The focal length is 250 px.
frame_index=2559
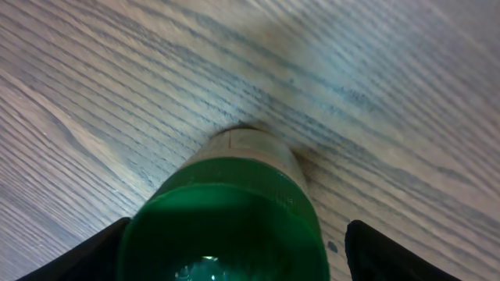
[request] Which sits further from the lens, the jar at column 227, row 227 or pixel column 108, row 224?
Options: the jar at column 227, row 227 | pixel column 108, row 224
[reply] pixel column 108, row 224
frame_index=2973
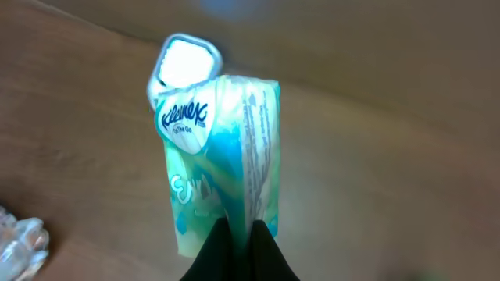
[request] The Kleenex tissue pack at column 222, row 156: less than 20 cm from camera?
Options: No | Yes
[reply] Yes
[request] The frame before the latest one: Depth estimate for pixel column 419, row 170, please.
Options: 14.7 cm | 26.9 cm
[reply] 14.7 cm
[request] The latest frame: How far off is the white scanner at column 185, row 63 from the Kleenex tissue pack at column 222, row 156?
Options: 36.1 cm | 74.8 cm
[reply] 36.1 cm
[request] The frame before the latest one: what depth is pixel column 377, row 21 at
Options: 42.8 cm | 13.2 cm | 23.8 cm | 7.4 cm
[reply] 13.2 cm
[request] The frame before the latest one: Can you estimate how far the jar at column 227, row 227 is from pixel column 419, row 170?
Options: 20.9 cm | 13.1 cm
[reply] 13.1 cm
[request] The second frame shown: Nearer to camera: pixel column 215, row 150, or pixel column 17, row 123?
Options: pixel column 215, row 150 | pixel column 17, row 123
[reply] pixel column 215, row 150
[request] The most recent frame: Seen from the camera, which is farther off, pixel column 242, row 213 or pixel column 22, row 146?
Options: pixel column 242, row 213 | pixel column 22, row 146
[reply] pixel column 22, row 146
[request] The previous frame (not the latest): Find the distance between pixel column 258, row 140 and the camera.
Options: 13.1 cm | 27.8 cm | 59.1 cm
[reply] 13.1 cm
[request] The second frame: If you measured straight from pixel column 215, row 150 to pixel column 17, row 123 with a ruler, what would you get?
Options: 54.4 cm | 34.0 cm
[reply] 54.4 cm
